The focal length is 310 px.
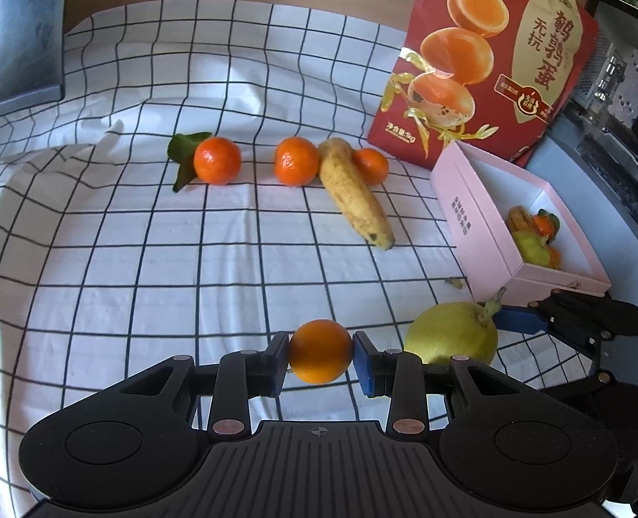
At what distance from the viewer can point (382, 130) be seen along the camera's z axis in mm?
374

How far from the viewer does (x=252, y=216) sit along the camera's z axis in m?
0.259

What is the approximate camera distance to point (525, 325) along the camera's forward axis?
166 mm

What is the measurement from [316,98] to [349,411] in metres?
0.341

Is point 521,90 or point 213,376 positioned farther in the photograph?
point 521,90

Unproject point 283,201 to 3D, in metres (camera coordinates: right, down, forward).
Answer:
(-0.033, -0.053, 0.281)

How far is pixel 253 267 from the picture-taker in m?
0.226

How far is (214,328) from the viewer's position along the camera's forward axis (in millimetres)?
188

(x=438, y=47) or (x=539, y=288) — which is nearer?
(x=539, y=288)

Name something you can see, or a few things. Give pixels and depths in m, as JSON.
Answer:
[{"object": "tall red printed bag", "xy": [481, 68], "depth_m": 0.271}, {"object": "spotted banana", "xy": [356, 193], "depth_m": 0.258}, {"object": "checked cloth", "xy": [154, 260], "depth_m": 0.208}, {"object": "pink box", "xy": [477, 215], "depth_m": 0.267}]

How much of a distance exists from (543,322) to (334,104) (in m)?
0.335

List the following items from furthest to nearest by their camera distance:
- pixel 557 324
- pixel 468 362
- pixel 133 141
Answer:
pixel 133 141, pixel 557 324, pixel 468 362

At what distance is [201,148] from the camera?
0.808 ft

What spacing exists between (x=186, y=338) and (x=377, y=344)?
0.129 meters

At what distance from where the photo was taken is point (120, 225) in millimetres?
220

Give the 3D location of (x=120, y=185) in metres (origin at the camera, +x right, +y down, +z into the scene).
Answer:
(-0.193, -0.073, 0.247)

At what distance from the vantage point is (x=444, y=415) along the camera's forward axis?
177mm

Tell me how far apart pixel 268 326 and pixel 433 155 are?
0.308 metres
